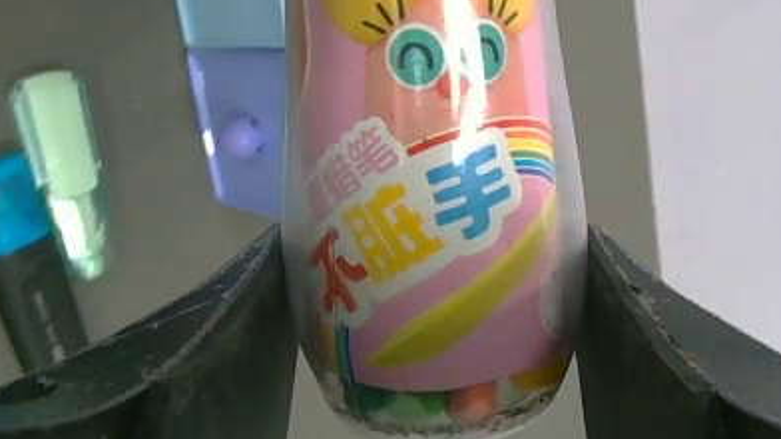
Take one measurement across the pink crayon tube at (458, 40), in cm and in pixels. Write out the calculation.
Real size: about 4.0 cm
Opposite edges: (290, 49), (557, 36)
Size in the image = sqrt((557 - 290)^2 + (49 - 36)^2) = 267 px
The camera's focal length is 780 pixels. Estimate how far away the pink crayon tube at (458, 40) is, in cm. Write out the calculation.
Distance from the camera = focal length * real size / size in the image = 780 * 4.0 / 267 = 11.7 cm
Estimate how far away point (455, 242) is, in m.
0.108
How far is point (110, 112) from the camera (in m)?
0.329
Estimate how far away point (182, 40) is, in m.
0.353
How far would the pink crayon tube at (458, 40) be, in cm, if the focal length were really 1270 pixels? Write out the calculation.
Distance from the camera = focal length * real size / size in the image = 1270 * 4.0 / 267 = 19.0 cm
